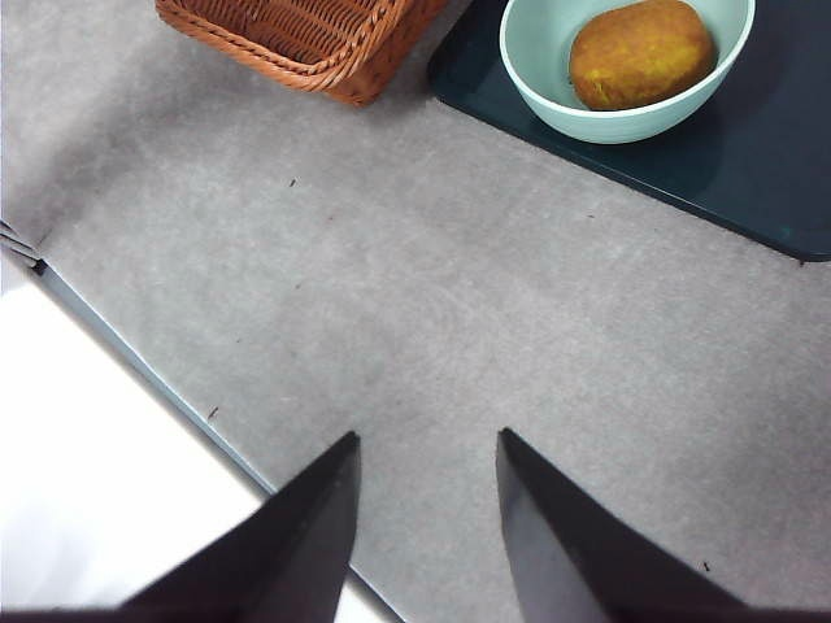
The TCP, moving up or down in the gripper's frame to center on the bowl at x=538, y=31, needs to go 3.9 inches up.
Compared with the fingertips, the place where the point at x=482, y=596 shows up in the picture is lower.
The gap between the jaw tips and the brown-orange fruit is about 10.2 inches.
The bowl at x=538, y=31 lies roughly 11.4 inches from the fingertips.
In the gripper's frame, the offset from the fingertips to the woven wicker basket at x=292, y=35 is 3.8 inches left, 4.1 inches up and 14.5 inches forward.
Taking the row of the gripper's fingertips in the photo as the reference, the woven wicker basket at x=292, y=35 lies above it.
